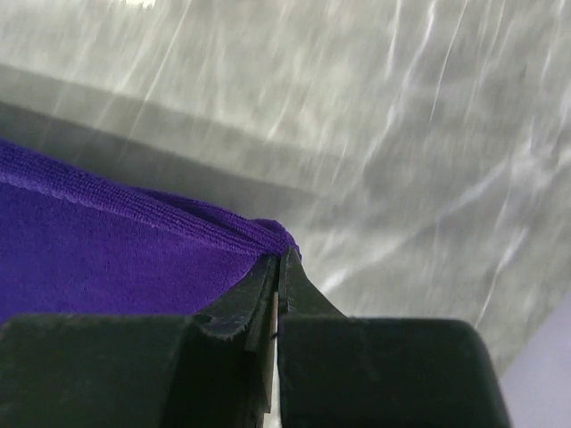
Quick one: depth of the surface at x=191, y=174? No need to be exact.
around 0.17 m
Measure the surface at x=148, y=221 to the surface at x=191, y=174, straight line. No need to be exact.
around 0.03 m
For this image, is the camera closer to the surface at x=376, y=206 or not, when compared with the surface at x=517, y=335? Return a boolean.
true
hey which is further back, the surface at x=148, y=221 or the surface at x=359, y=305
the surface at x=359, y=305
